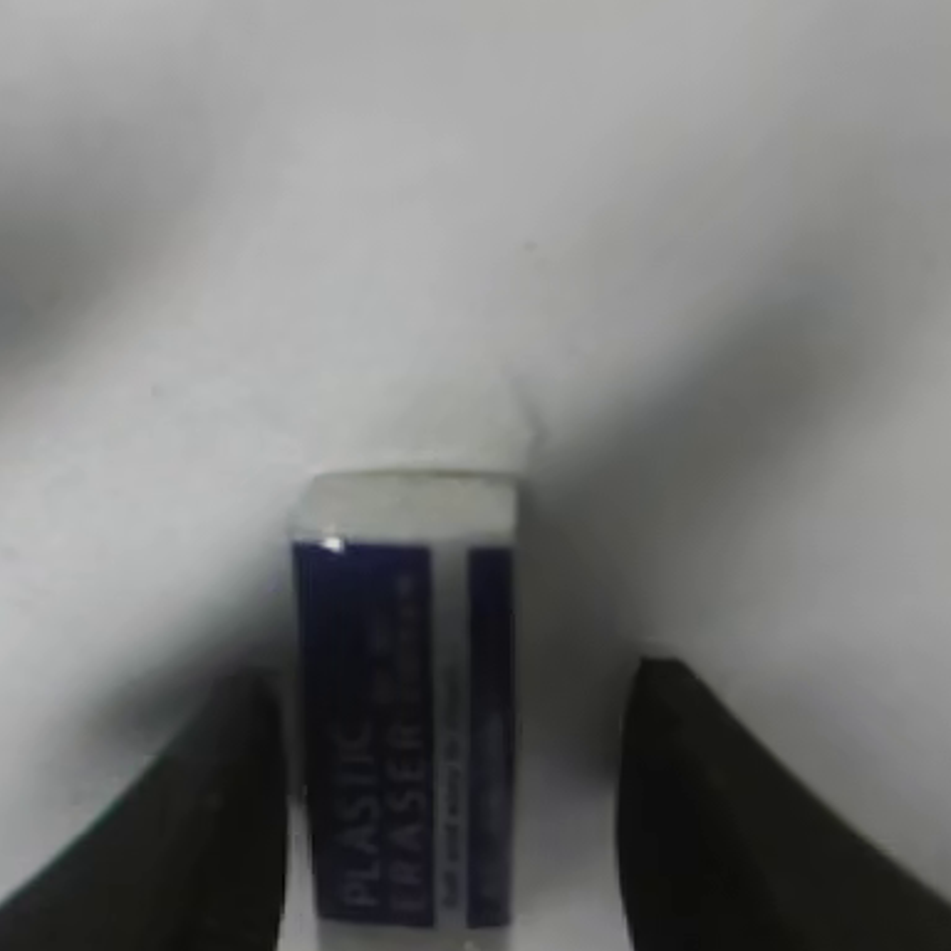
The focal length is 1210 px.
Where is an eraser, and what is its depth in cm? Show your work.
Position in the image: (402, 555)
Endpoints: (303, 708), (516, 708)
Size in pixels = 516 - 303 = 213 px
Real size: about 2.0 cm
Distance = focal length * real size / size in pixels = 1210 * 2.0 / 213 = 11.4 cm
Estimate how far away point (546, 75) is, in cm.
9.7
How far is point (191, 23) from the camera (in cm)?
9.7
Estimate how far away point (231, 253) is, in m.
0.105
